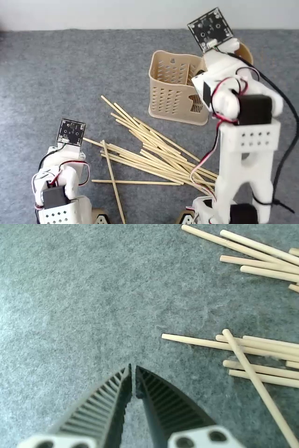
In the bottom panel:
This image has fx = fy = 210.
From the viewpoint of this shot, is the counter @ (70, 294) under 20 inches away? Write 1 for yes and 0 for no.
1
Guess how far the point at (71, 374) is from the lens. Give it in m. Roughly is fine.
0.21
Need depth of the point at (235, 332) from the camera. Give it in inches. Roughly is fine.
7
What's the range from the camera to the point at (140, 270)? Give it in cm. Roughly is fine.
22
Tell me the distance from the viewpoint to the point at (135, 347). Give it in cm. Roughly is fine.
20
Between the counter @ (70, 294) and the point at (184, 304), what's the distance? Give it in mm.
130
